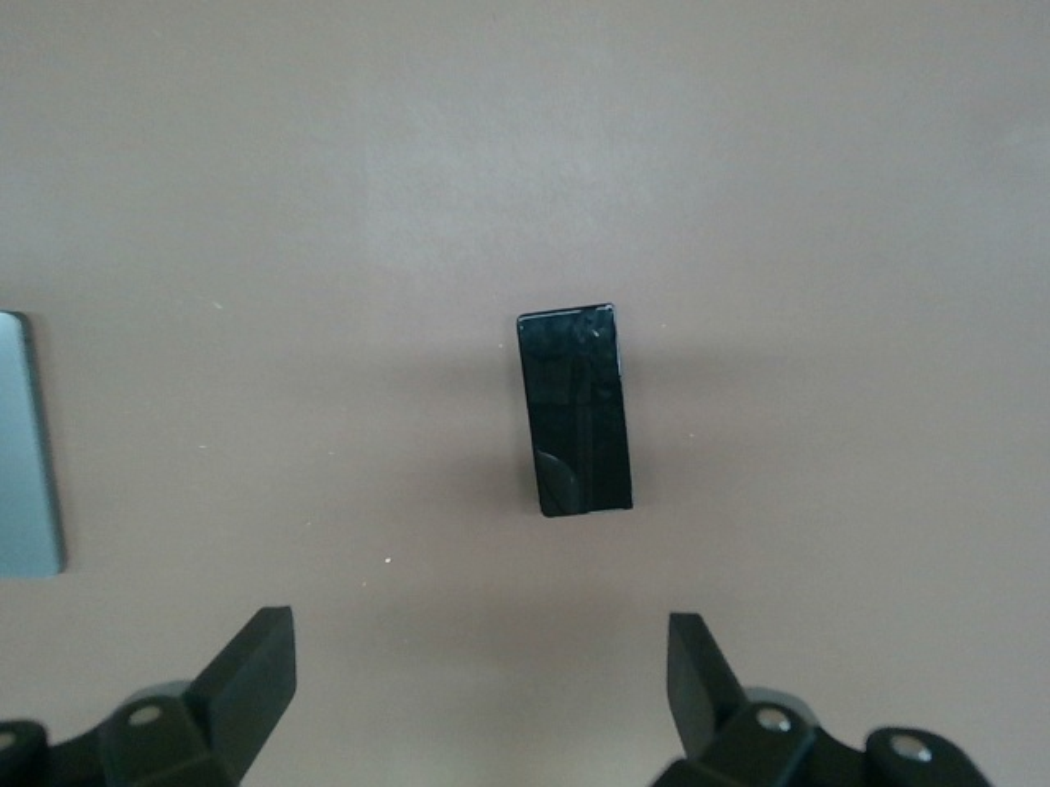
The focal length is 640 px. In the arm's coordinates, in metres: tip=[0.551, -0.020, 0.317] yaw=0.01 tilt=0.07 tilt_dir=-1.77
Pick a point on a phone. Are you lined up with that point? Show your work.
Phone: pixel (576, 413)
Going straight down, the gripper lands at: (516, 399)
Offset right in the picture ≈ 0.045 m
Offset up in the picture ≈ -0.009 m
Picture right, in the arm's axes = (cos(yaw), sin(yaw)) = (cos(0.01), sin(0.01)) = (1.000, 0.010)
Picture up, in the arm's axes = (-sin(yaw), cos(yaw)) = (-0.010, 1.000)
Move = offset right * picture right + offset up * picture up = 0.045 * (1.000, 0.010) + (-0.009) * (-0.010, 1.000) = (0.045, -0.009) m
Target = tip + move = (0.551, -0.020) + (0.045, -0.009) = (0.596, -0.029) m
Distance to move = sqrt(0.045^2 + (-0.009)^2) = 0.046 m
Lined up (within 0.02 m)? 0.046 >= 0.02, so no
